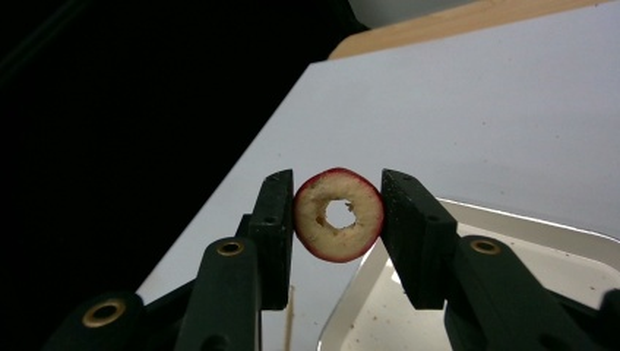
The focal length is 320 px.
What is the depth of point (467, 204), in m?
0.215
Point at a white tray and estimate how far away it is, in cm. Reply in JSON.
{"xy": [569, 256], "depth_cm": 17.7}
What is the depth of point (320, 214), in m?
0.084
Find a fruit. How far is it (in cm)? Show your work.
Position in the image: (337, 244)
Endpoints: (305, 247), (369, 183)
Size in pixels = √((369 − 305)² + (247 − 183)²) = 91 px
Physical size ≈ 2.3 cm
Depth = focal length × physical size ÷ size in pixels = 320 × 2.3 ÷ 91 = 8.1 cm
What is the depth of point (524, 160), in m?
0.229
